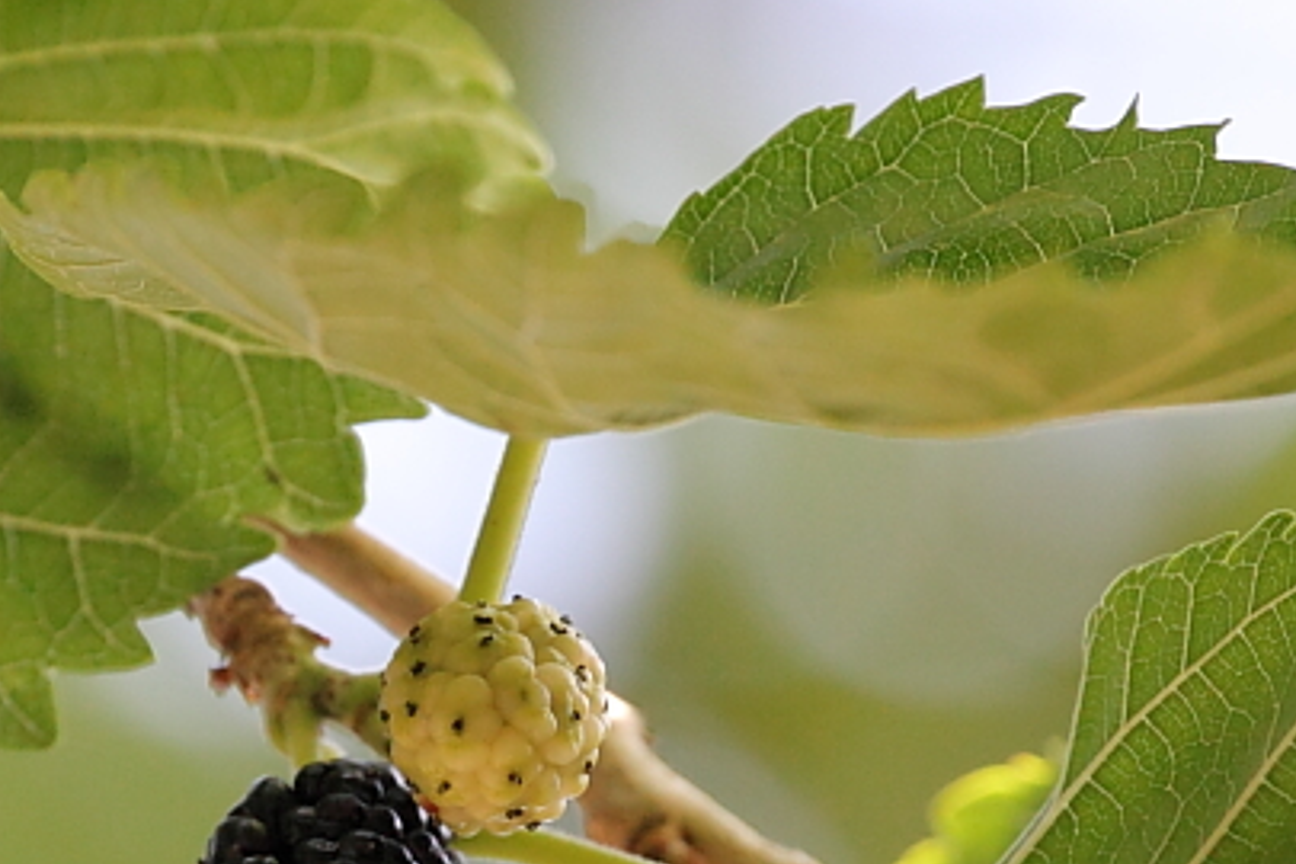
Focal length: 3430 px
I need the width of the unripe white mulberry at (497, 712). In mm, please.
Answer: 11 mm.
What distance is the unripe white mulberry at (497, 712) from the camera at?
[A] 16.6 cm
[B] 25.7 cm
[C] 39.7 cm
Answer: [A]
